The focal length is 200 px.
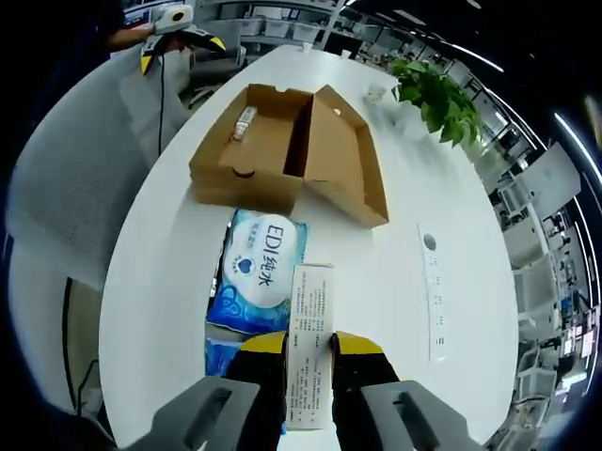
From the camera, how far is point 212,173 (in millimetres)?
221

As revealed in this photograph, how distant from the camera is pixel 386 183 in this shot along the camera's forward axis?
41.9cm

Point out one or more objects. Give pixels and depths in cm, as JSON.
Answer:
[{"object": "shoe box", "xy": [254, 160], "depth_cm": 34.1}, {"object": "table", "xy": [414, 188], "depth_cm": 44.8}, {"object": "white strip", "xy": [433, 282], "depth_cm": 34.4}, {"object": "slim white carton", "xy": [310, 319], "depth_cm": 11.4}, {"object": "wipes pack", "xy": [259, 272], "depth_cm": 19.7}]

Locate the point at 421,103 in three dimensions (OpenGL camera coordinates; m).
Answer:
(0.329, 0.409, -0.417)

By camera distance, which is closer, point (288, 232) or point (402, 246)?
point (288, 232)

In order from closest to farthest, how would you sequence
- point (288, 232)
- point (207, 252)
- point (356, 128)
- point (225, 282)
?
point (225, 282), point (288, 232), point (207, 252), point (356, 128)

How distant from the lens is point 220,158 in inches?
12.55

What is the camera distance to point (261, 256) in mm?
207

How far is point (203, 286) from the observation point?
9.29 inches

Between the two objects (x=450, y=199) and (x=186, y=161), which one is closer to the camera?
(x=186, y=161)

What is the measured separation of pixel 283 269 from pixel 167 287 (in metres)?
0.173

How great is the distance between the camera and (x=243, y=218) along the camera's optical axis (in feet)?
0.744

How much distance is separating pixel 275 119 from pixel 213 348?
1.558 feet

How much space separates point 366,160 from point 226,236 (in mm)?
319

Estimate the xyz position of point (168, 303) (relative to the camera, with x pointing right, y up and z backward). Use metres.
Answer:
(-0.194, -0.084, -0.210)

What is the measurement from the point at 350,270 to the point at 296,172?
0.570ft

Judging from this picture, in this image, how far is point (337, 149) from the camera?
33.7 centimetres

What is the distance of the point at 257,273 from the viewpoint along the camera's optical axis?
19.6 cm
